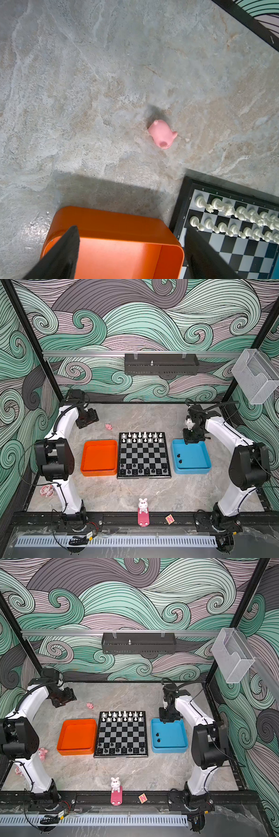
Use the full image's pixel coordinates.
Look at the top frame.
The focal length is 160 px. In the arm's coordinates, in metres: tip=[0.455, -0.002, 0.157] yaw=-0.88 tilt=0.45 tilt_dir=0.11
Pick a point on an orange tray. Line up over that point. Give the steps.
Orange tray: at (111, 220)
Going straight down, the gripper lands at: (104, 171)
Offset right in the picture ≈ 0.008 m
Offset up in the picture ≈ -0.062 m
Picture right, in the arm's axes = (cos(yaw), sin(yaw)) = (cos(-0.88), sin(-0.88)) = (0.637, -0.771)
Picture up, in the arm's axes = (-sin(yaw), cos(yaw)) = (0.771, 0.637)
Move = offset right × picture right + offset up × picture up = 0.008 × (0.637, -0.771) + (-0.062) × (0.771, 0.637) = (-0.043, -0.046) m
Goal = tip + move = (0.455, -0.002) + (-0.043, -0.046) = (0.412, -0.048) m
Distance to move = √((-0.043)² + (-0.046)²) = 0.063 m
Already lined up (within 0.02 m)? 0.063 ≥ 0.02, so no
